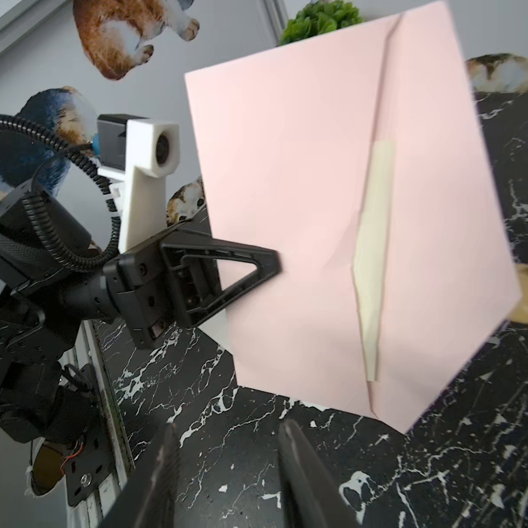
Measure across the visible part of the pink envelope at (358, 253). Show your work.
True span ≈ 21.7 cm
Edge pixels: (308, 39), (401, 431)
Span in pixels = √((401 − 308)² + (431 − 39)²) = 403 px
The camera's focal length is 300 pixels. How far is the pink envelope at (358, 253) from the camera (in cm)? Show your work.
Distance = focal length × true span / span in pixels = 300 × 21.7 / 403 = 16.2 cm
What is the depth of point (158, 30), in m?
0.572
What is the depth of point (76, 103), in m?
0.551
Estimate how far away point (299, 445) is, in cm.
7.8
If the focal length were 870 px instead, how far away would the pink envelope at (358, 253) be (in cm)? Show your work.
Distance = focal length × true span / span in pixels = 870 × 21.7 / 403 = 46.8 cm
